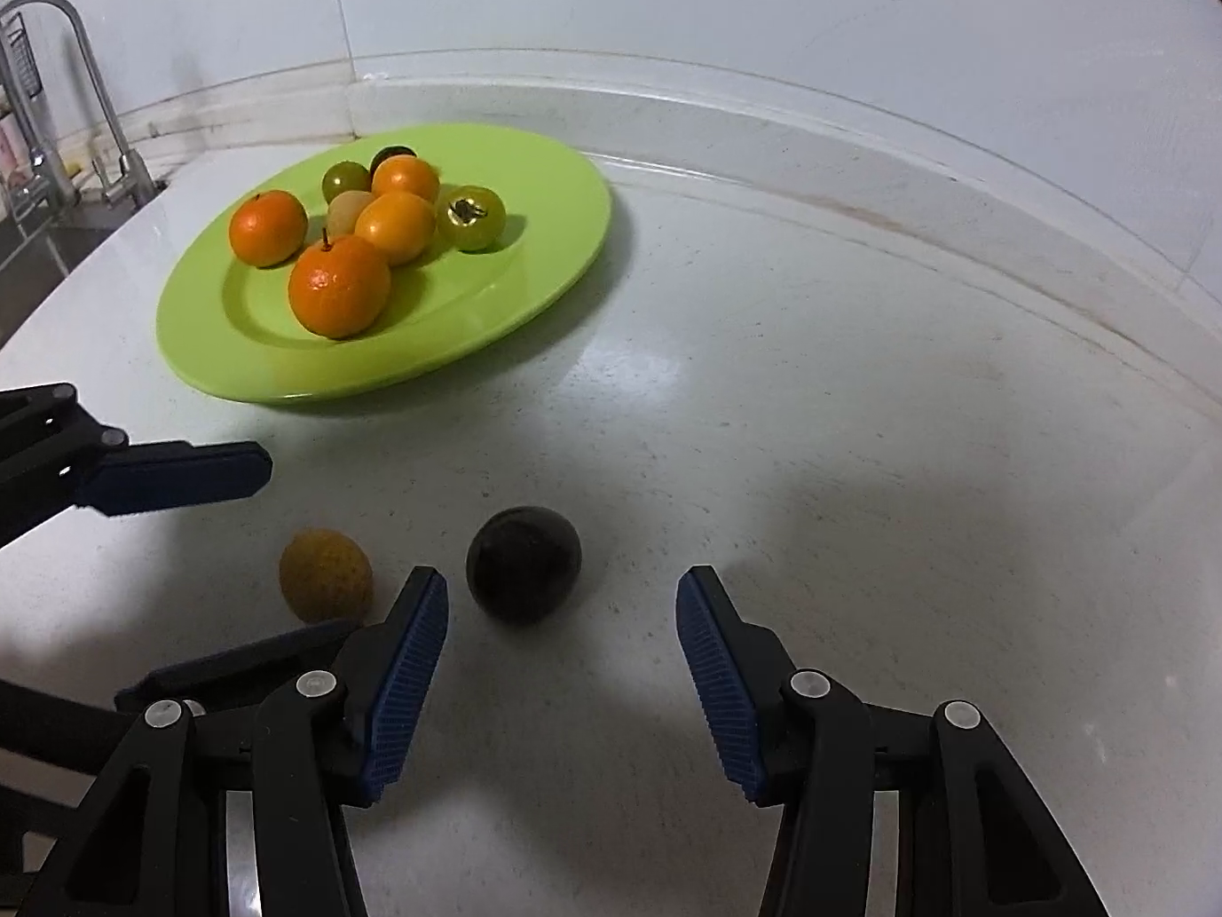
> Pulling the faucet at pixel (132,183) toward the side edge of the photo it's farthest from: left or right?
Right.
> Would the faucet get closer to the centre if the camera's view shifted right?
No.
> Want the plate at pixel (231,335) farther from the image centre? Push it from which side, right or left?
Right.
> If you cropped rows off the bottom of the photo one at a time, which of the dark fruit at pixel (526,556) or the faucet would disappear first?
The dark fruit.
> Suppose one were moved onto the camera's line of sight to the other, both keeping their distances. Which of the faucet or the dark fruit at pixel (526,556) would be blocked?
The faucet.
